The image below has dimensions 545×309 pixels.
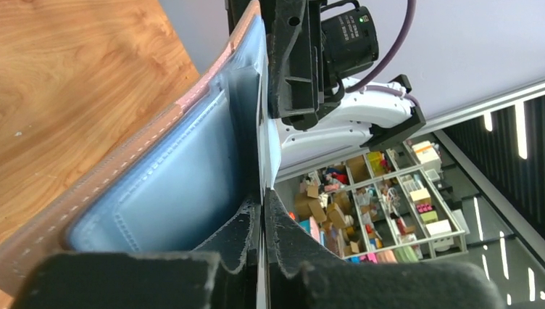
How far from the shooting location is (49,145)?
1.017 ft

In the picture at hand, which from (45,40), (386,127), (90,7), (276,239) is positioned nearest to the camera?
(276,239)

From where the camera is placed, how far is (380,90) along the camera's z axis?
1.552 ft

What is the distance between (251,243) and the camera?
0.085 meters

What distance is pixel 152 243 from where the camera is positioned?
0.087m

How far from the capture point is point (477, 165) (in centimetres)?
474.8

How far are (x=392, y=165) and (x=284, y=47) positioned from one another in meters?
5.615

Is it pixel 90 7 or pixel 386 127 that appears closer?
pixel 90 7

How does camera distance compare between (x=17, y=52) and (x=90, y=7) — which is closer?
(x=17, y=52)

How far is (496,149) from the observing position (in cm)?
427.3

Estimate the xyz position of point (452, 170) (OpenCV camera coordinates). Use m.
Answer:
(2.796, 0.255, 4.894)

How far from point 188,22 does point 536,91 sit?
0.835 m

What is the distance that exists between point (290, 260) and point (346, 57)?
10.88 inches

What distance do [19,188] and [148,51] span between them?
35.9cm

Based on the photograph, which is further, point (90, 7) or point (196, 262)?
point (90, 7)

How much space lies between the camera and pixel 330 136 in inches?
20.93

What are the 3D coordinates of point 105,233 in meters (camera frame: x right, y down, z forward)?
(-0.039, 0.018, 0.071)

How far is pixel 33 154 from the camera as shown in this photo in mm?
292

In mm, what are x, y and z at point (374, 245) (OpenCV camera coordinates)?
(1444, 1295, 4459)

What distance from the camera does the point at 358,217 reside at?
4.900 metres

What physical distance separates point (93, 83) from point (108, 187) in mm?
390

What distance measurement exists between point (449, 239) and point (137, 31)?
467.4cm

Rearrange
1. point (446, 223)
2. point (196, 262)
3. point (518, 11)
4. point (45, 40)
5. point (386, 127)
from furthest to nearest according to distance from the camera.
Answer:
point (446, 223), point (518, 11), point (386, 127), point (45, 40), point (196, 262)
